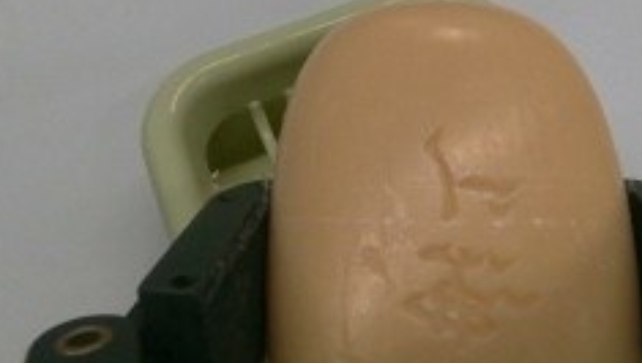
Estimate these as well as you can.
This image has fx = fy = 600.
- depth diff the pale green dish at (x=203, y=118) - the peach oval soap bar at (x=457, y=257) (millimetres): 60
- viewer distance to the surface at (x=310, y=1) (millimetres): 179
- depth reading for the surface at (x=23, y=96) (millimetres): 173
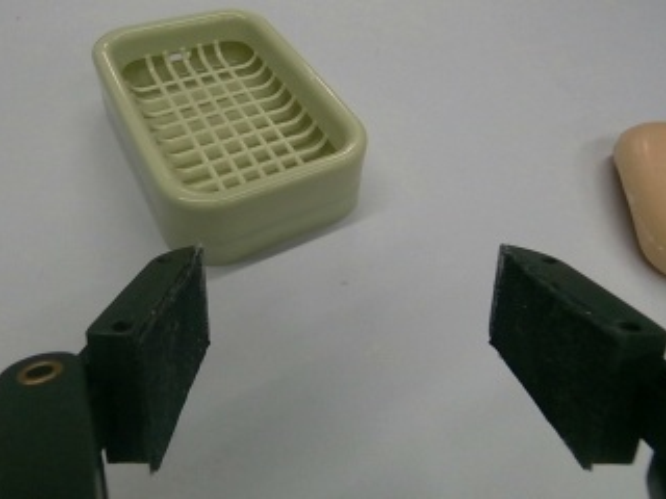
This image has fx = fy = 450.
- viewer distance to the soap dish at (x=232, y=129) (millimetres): 196
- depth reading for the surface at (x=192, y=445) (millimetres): 135
